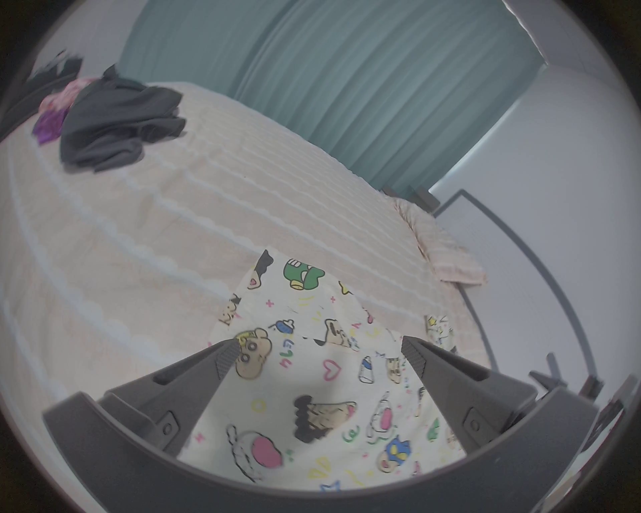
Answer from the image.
Compute the depth of point (388, 150) in camera coordinates. (in millimetres) 1165 millimetres
Which of point (409, 262) and point (446, 145) is at the front, depth-wise? point (409, 262)
depth of point (264, 391)
(in millimetres) 120 millimetres
Tell me the distance from the viewpoint to point (223, 290). (in millimetres) 158 millimetres
From this vantage point, how far off is point (329, 338)? (in millimetres) 171 millimetres
Range to point (405, 371)? (in millimetres) 220 millimetres
